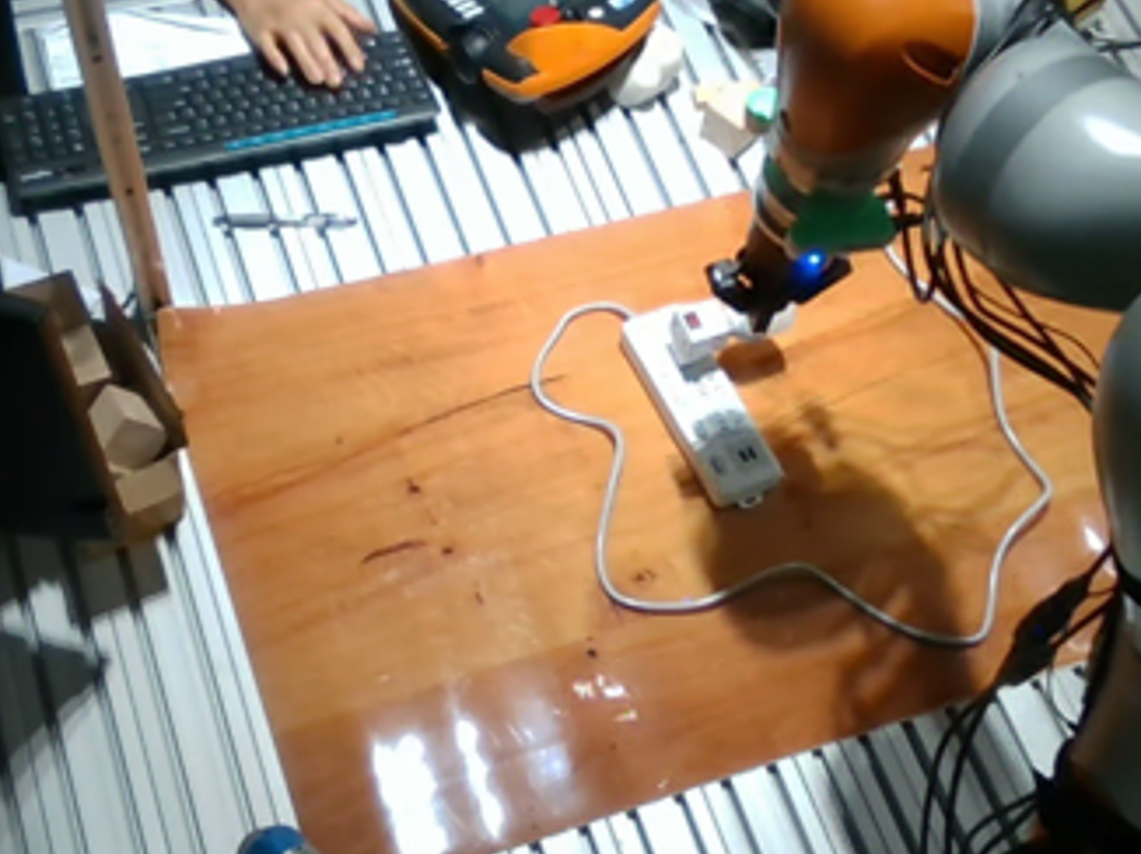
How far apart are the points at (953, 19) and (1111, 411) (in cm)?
34.7
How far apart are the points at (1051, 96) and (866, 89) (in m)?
0.166
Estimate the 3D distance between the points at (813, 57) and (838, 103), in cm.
3.4
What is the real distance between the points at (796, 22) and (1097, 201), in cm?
27.1
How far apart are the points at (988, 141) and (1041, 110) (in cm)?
3.3
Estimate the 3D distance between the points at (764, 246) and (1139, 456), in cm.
53.8
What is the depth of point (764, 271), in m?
1.305
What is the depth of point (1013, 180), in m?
0.888
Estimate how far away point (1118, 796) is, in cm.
92.7
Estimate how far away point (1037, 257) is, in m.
0.894
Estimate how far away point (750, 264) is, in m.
1.292
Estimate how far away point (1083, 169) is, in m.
0.866
